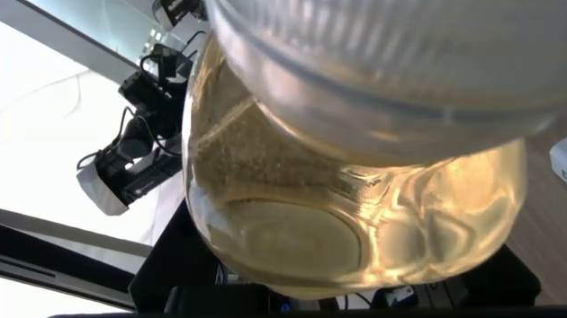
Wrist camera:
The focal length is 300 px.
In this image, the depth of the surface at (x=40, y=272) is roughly 30.3cm.
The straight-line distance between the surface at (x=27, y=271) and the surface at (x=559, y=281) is 53.5cm.
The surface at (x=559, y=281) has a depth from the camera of 28.6cm.
